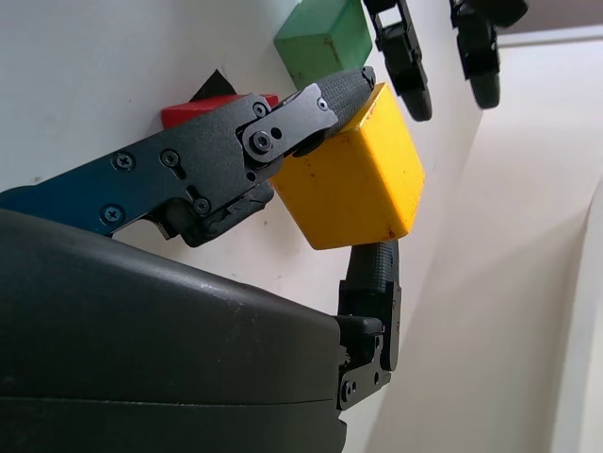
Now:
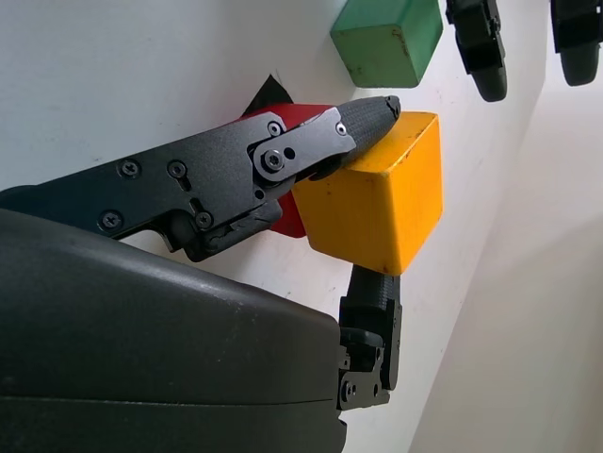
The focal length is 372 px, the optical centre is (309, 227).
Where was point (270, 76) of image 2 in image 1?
[216, 71]
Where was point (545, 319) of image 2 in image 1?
[484, 325]
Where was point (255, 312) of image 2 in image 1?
on the gripper
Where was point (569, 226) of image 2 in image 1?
[505, 240]
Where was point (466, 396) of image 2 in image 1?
[414, 401]
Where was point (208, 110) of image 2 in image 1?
[158, 93]
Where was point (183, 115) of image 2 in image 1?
[134, 94]
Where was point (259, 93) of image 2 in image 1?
[206, 85]
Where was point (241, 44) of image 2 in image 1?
[190, 40]
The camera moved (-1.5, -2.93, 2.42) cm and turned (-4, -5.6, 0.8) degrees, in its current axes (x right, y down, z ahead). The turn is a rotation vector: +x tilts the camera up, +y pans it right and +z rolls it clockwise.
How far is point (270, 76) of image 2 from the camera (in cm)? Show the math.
In image 1: (216, 71)
Lens distortion: small
Without the rotation = (216, 71) rotated by (4, 5.6, -0.8) degrees = (249, 44)
Shift in y = 44 - 76 = -32 px
Pixels from centre = 44 - 227 = -183 px
Depth = (focal length * move down - pixels from centre * move ahead) / shift = (372 * (-2.93) - (-183) * 2.42) / (-32) = (-1089.96 - (-442.86)) / (-32) = -647.1 / (-32) = 20.2 cm
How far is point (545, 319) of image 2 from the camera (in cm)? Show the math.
In image 1: (484, 325)
Lens distortion: small
Without the rotation = (484, 325) rotated by (4, 5.6, -0.8) degrees = (529, 299)
Shift in y = 299 - 319 = -20 px
Pixels from centre = 299 - 227 = 72 px
Depth = (focal length * move down - pixels from centre * move ahead) / shift = (372 * (-2.93) - 72 * 2.42) / (-20) = (-1089.96 - 174.24) / (-20) = -1264.2 / (-20) = 63.2 cm
